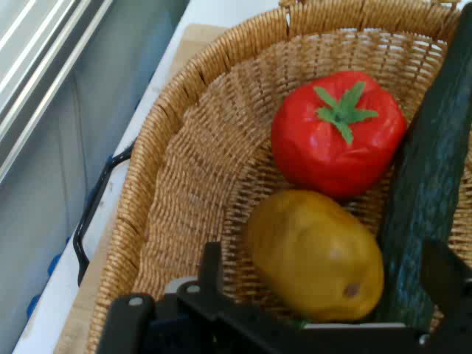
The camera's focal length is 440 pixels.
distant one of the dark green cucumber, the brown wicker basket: the brown wicker basket
